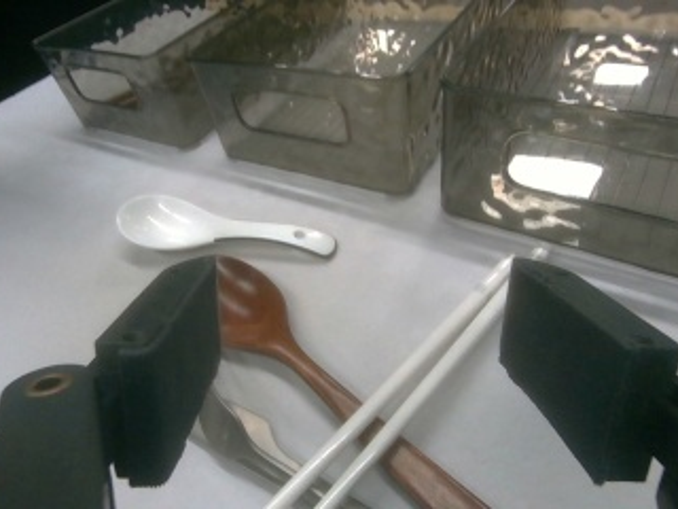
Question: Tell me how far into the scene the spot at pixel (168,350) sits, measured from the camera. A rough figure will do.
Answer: Roughly 0.07 m.

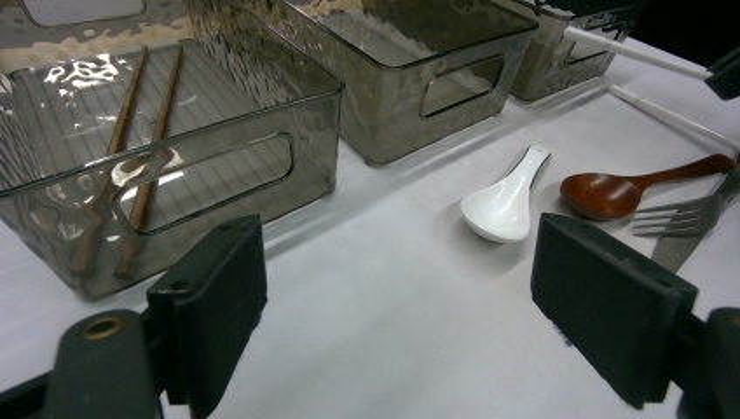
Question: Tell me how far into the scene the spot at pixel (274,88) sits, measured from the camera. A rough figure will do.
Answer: Roughly 0.26 m.

